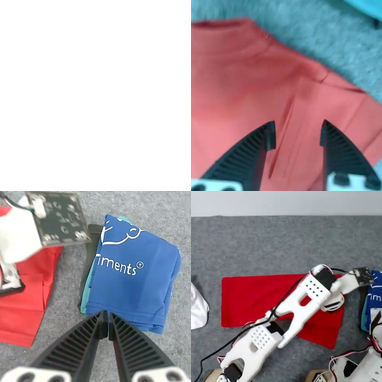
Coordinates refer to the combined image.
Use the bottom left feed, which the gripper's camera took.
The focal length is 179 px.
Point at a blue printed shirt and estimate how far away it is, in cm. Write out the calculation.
Location: (133, 278)
Endpoints: (93, 262), (172, 285)
Size in pixels = √((172 - 93)² + (285 - 262)²) = 82 px
True size ≈ 13.9 cm
Depth = focal length × true size / size in pixels = 179 × 13.9 / 82 = 30.3 cm
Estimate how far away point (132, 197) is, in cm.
39.2
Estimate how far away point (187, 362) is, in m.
0.37
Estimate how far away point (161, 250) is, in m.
0.31
